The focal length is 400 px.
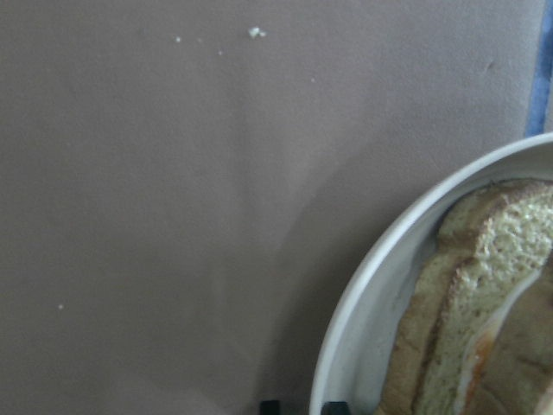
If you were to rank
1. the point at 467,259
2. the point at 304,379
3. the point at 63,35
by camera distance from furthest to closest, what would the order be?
1. the point at 304,379
2. the point at 467,259
3. the point at 63,35

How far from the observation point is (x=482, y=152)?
0.540ft

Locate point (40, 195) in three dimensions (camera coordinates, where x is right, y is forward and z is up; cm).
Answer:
(-7.3, 12.4, 0.4)

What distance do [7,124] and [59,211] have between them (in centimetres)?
2.9

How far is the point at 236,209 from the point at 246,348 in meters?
0.054

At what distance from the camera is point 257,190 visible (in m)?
0.142

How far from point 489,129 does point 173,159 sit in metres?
0.126

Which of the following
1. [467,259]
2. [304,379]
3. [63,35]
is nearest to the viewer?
[63,35]

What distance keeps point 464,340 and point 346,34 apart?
0.369ft

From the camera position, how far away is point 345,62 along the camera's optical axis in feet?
0.467

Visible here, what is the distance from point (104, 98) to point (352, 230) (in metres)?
0.097

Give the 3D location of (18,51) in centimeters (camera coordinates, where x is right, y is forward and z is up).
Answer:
(-7.5, 11.6, 4.6)

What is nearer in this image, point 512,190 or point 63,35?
point 63,35

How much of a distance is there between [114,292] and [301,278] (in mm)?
66

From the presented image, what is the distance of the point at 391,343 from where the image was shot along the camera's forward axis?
0.509 feet

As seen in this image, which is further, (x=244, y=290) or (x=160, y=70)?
(x=244, y=290)

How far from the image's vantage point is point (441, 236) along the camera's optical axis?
0.151 meters

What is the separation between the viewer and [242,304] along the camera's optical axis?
0.487ft

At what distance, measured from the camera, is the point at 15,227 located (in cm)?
12.4

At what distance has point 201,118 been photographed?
0.435 feet

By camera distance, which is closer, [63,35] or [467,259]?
[63,35]

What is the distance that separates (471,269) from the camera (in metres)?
0.139

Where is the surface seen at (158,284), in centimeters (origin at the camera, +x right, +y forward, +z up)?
(-4.1, 13.9, -2.6)
